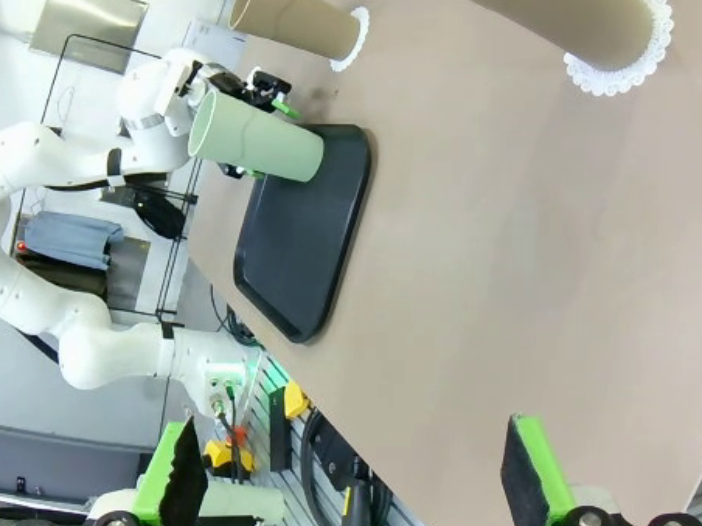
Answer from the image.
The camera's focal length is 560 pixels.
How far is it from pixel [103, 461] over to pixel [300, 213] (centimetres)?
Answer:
Somewhere around 473.8 centimetres.
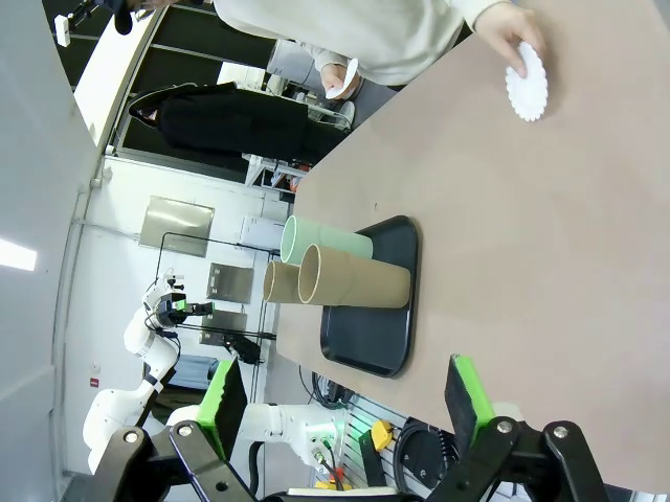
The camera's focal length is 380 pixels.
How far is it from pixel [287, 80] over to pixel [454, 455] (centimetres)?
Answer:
Somewhere around 364.6 centimetres.
